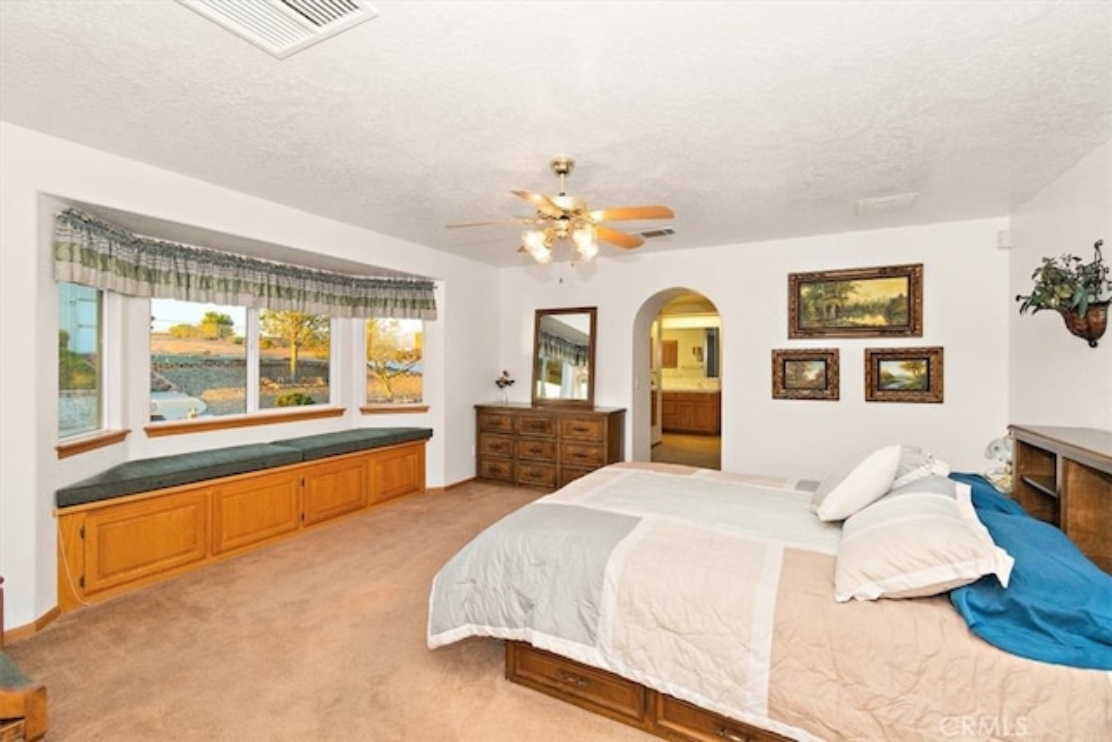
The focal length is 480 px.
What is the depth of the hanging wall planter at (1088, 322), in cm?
259.2
